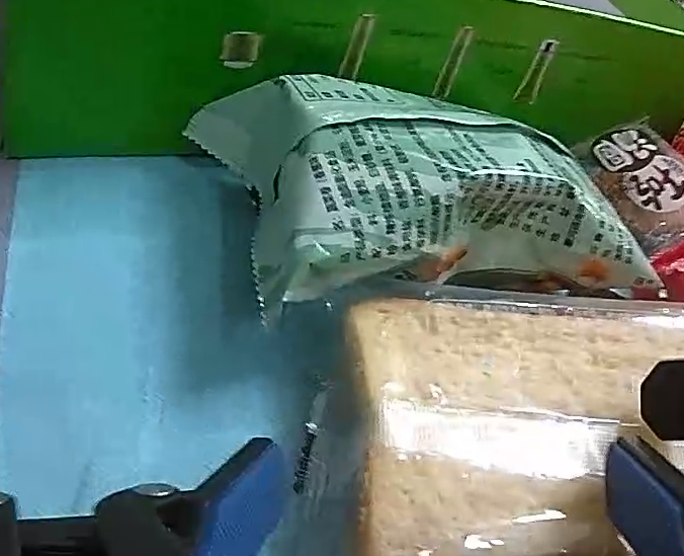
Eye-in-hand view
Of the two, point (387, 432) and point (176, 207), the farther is point (176, 207).
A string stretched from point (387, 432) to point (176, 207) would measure 106 millimetres.
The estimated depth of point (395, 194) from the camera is 186 millimetres.
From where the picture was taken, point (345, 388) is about 168 millimetres away.
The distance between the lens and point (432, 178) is 190 millimetres.
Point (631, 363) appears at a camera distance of 166 millimetres.
